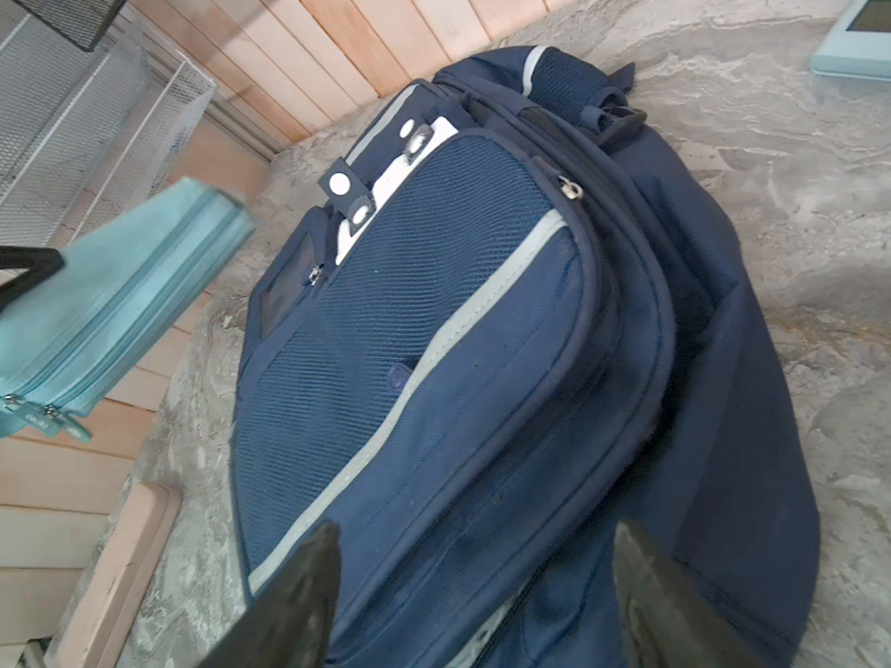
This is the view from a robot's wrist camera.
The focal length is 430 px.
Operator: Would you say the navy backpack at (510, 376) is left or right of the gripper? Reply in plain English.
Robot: Relative to the end effector, the navy backpack at (510, 376) falls on the right.
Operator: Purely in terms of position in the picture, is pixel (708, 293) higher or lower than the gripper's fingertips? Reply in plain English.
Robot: In the picture, pixel (708, 293) appears higher than the gripper's fingertips.
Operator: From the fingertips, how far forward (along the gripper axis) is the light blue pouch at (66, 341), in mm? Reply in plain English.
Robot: The fingertips would draw level with the light blue pouch at (66, 341) after a forward move of 218 millimeters.
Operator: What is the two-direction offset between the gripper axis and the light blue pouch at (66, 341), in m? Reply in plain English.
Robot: The alignment correction needed for the light blue pouch at (66, 341) in the gripper's own frame is 0.303 meters to the left and 0.090 meters down.
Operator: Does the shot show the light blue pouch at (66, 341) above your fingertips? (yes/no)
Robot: Yes.
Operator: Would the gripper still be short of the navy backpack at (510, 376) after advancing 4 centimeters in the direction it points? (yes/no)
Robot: yes
